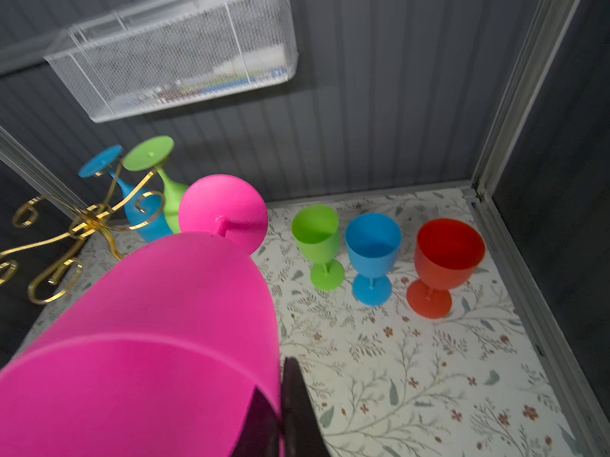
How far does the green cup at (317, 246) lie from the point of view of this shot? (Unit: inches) 16.6
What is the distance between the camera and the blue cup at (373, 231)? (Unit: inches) 17.1
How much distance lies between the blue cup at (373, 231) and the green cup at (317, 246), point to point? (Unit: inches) 4.0
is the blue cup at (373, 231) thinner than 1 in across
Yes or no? No.
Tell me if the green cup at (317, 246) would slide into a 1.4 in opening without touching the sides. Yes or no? No.
